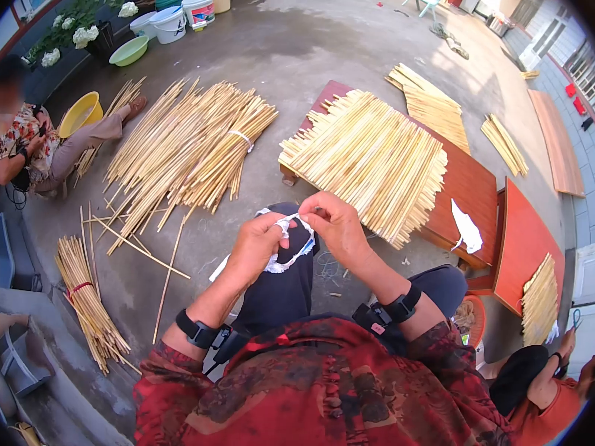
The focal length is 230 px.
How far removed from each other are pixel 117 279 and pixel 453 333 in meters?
1.102

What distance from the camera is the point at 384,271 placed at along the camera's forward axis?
29.8 cm

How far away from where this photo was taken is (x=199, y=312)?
268 millimetres

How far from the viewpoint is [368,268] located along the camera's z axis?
29.4 cm

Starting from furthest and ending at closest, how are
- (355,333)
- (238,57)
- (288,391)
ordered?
(238,57) > (355,333) > (288,391)

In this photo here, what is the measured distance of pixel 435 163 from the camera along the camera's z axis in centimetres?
71.2

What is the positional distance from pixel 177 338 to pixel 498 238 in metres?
1.069

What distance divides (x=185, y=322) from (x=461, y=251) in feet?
2.833

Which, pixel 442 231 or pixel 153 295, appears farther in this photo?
pixel 153 295

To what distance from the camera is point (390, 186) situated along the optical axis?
66.7 cm

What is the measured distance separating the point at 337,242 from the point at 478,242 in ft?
2.257

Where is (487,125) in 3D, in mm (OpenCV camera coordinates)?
(1324, -660, 1055)

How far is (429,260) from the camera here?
83.7 cm

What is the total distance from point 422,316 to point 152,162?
3.374ft

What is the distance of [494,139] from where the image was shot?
3.325 ft

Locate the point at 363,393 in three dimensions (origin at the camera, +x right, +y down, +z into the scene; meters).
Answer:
(0.068, 0.169, 0.175)

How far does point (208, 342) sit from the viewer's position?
0.271 metres

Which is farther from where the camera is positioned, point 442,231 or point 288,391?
point 442,231

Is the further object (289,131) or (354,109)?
(289,131)

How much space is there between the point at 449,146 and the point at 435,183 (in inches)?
8.62

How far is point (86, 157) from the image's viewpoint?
0.815m

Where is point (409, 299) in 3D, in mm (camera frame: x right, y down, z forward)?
(159, 107, 282)

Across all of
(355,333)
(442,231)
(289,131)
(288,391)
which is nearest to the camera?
(288,391)
